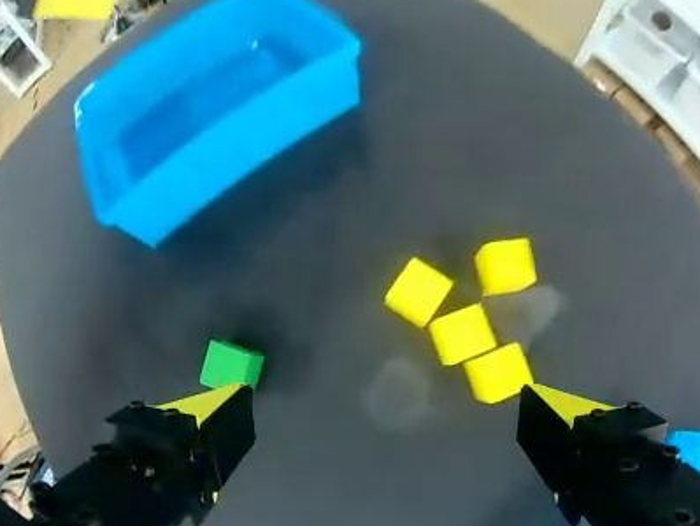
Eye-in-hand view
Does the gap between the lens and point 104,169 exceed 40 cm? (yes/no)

No

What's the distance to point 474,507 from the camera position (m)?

0.199 m

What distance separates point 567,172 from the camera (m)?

0.257 m

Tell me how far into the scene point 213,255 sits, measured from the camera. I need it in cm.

27.2 cm

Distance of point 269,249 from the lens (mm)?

268 mm

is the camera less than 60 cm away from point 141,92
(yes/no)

Yes

